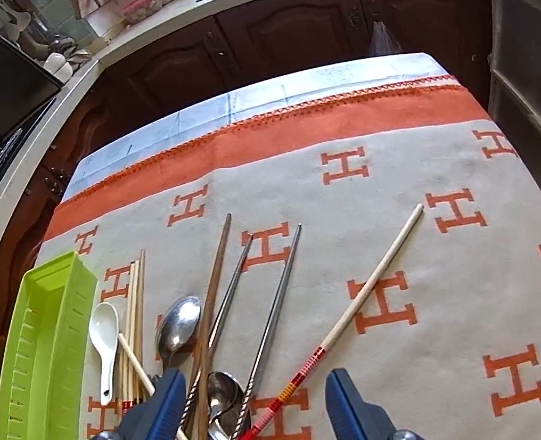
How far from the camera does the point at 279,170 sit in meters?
0.346

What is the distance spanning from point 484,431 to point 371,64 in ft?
1.575

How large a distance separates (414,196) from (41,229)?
0.631 m

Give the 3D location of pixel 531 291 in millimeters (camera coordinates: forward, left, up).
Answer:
(189, -203, -41)

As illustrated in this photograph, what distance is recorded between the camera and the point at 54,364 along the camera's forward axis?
237mm

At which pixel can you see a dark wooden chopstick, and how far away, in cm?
[217,276], 28.5 cm

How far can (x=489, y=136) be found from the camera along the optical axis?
291 mm

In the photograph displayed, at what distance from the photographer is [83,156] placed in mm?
689

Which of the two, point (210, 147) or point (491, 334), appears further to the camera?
point (210, 147)

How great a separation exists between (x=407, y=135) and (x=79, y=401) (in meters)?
0.442

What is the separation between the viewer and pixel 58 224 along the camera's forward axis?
46.1 cm

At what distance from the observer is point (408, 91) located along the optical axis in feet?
1.217

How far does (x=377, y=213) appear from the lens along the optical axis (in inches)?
10.83

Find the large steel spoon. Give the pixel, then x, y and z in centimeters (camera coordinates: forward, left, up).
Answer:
(177, 329), at (25.6, 7.9, -9.1)

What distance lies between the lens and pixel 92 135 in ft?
2.410

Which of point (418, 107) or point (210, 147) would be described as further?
point (210, 147)

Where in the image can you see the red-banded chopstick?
(355, 308)

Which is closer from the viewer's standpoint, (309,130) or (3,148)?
(309,130)

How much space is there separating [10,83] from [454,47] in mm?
1240

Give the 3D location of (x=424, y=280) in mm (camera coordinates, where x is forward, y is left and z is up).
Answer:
(226, -117, -41)

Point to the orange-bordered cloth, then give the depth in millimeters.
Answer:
(467,244), 231 millimeters
